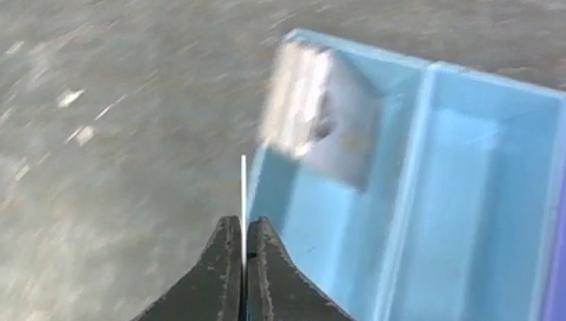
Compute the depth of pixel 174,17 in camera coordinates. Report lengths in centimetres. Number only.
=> 37.2
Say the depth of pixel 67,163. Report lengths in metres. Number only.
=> 0.353
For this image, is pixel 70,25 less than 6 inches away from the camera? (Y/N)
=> N
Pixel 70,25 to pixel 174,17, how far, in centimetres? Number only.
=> 6.4
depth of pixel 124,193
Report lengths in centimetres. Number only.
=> 35.4
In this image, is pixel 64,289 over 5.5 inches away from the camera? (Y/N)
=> Y
